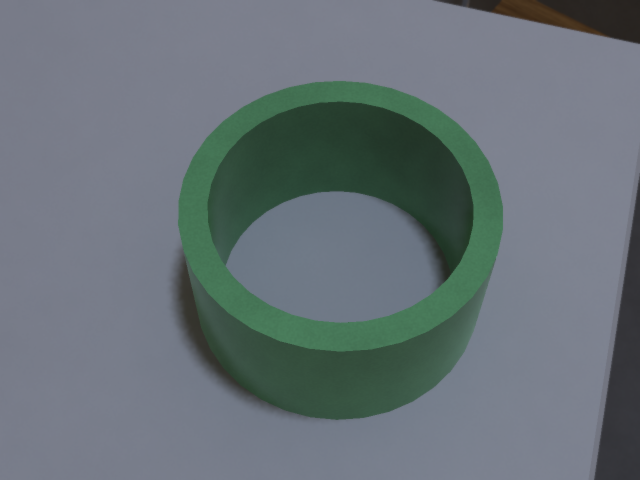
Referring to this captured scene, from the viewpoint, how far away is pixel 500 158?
34.0 cm

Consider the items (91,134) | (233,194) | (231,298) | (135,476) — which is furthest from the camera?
(91,134)

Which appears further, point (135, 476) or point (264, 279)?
point (264, 279)

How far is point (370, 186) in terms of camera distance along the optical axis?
1.071ft

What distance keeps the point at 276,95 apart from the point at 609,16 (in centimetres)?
146.5

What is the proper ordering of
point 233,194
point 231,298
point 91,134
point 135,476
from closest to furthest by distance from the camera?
point 231,298, point 135,476, point 233,194, point 91,134

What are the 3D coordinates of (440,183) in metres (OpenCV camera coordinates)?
(0.038, -0.018, 0.298)

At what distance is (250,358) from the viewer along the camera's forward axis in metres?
0.269

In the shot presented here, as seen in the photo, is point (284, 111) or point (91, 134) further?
point (91, 134)

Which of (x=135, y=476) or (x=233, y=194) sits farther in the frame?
(x=233, y=194)

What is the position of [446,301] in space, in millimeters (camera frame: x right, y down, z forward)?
(34, 16, 255)

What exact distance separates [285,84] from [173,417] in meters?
0.136

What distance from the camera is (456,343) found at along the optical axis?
10.90 inches

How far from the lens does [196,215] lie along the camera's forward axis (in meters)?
0.269

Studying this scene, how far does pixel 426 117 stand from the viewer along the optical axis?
0.288 metres

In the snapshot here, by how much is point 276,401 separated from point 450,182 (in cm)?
8.5

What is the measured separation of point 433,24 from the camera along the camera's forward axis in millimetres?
375

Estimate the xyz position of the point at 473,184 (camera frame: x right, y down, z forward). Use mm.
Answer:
(44, -16, 275)

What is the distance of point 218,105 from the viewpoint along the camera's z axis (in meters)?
0.353

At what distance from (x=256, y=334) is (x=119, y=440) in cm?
6.4

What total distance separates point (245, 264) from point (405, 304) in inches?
2.15

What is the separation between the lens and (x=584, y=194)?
0.332 metres

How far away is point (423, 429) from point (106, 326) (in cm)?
10.5
